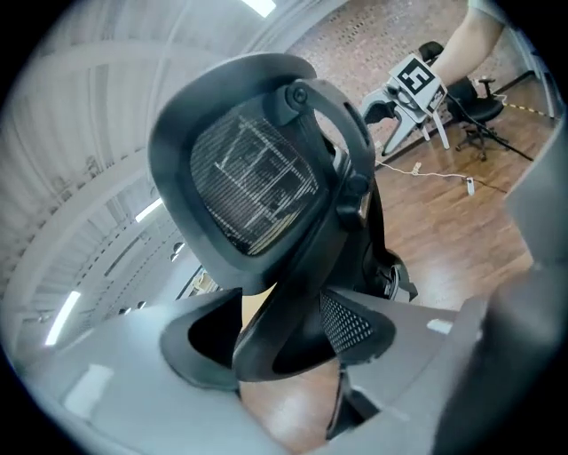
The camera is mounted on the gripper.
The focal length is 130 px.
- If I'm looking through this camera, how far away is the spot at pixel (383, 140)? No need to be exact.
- In this image, the depth of the spot at pixel (383, 140) is roughly 1.7 meters.
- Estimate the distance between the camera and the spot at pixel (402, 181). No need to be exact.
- In camera coordinates, the spot at pixel (402, 181) has a depth of 1.4 meters.
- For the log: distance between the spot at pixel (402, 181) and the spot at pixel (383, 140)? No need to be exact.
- Between the spot at pixel (402, 181) and the spot at pixel (383, 140), the distance is 0.9 meters.
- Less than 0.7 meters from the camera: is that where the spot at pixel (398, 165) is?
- no
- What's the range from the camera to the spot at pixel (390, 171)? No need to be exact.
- The distance from the camera to the spot at pixel (390, 171) is 1.7 meters.
